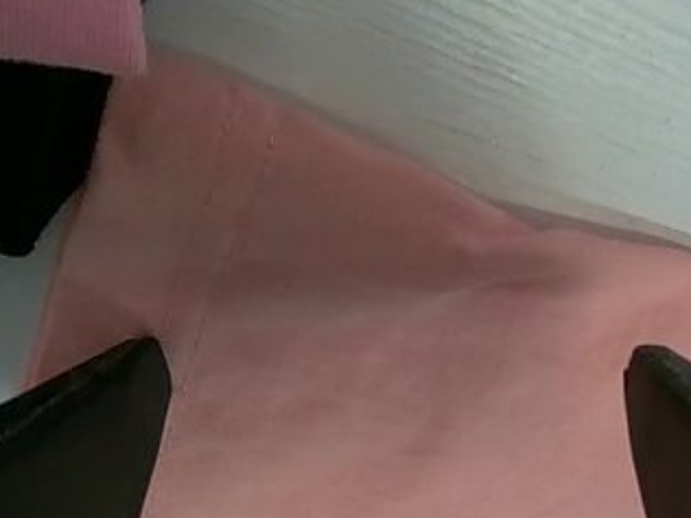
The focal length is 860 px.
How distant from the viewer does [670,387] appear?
0.392ft

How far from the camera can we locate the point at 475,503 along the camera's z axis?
0.613 feet

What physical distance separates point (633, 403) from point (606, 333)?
0.107 feet

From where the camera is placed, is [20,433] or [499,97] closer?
[20,433]

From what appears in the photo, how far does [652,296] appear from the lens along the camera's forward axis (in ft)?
0.561

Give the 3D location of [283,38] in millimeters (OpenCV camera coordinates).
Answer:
(-10, -35, 137)

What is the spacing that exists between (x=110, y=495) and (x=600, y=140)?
10.3 centimetres

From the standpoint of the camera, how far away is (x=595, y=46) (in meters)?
0.148

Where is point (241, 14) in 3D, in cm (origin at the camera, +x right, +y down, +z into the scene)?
(-1.6, -3.8, 13.5)

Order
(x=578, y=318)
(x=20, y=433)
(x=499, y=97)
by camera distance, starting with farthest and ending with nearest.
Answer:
(x=578, y=318) → (x=499, y=97) → (x=20, y=433)

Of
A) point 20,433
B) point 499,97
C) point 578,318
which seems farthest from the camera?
point 578,318

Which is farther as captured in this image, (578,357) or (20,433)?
(578,357)

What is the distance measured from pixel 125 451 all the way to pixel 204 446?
0.033 m

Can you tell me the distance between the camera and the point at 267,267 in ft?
0.503

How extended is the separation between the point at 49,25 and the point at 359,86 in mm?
64

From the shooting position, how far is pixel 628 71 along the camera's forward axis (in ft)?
0.495

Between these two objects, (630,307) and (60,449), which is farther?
(630,307)

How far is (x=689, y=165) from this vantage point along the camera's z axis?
0.162 meters

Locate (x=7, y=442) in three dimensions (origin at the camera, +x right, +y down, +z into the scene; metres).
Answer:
(-0.038, 0.021, 0.101)

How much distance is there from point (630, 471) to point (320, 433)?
0.246 feet

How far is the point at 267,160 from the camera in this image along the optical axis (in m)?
0.145

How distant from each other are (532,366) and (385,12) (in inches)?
3.06

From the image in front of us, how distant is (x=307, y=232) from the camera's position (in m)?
0.152
